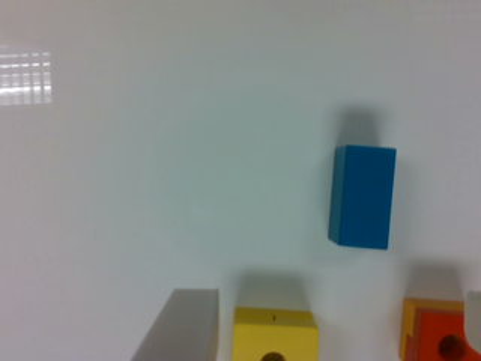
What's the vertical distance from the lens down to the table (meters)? about 0.298 m
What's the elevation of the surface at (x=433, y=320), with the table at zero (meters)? about 0.027 m
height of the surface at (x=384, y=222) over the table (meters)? about 0.026 m
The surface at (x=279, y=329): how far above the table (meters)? about 0.030 m
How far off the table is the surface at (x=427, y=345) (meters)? about 0.027 m
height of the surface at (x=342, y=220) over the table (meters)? about 0.026 m
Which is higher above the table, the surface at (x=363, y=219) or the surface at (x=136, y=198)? the surface at (x=363, y=219)
